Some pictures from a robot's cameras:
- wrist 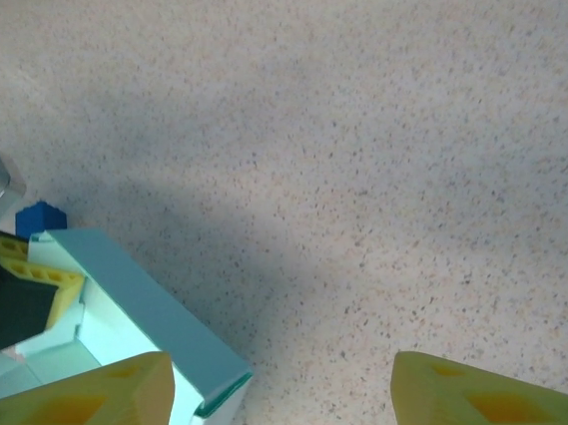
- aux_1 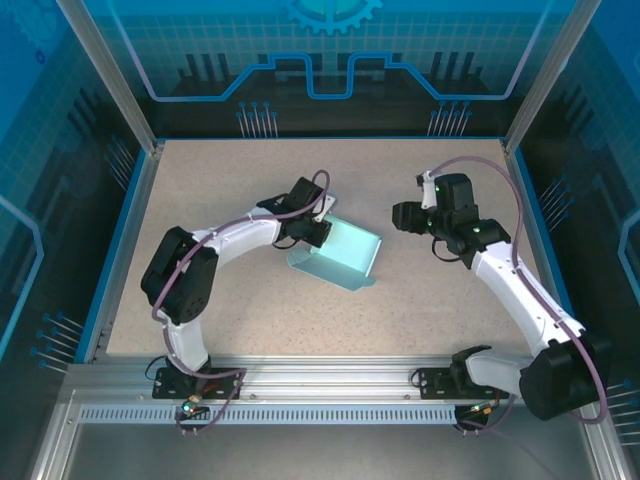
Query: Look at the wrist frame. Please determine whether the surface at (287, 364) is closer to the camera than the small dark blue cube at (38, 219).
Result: yes
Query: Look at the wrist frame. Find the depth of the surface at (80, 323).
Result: about 0.28 m
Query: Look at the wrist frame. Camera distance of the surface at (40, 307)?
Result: about 0.23 m
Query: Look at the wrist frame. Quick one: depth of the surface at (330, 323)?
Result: about 0.29 m
